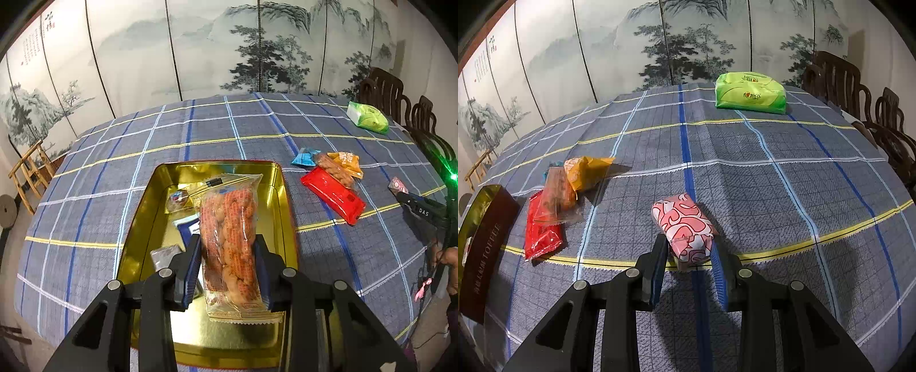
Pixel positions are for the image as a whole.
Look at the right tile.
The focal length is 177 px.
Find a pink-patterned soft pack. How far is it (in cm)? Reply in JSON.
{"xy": [684, 226], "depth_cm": 11.7}
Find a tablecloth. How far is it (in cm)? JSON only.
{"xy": [773, 200], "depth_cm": 15.3}
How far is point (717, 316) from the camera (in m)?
0.096
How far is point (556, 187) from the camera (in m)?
0.167
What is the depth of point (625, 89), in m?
0.876
